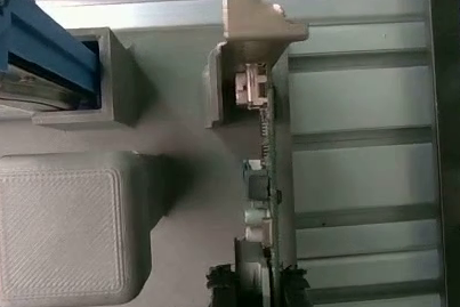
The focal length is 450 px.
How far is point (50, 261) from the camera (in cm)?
8.0
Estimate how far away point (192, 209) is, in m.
0.222
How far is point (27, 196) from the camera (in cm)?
8.1
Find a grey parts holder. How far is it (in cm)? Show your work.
Pixel: (72, 218)
Endpoints: (72, 153), (79, 304)
Size in pixels = √((79 − 72)² + (304 − 153)²) = 151 px
Real size ≈ 2.8 cm
Distance from the camera = focal length × real size / size in pixels = 450 × 2.8 / 151 = 8.3 cm
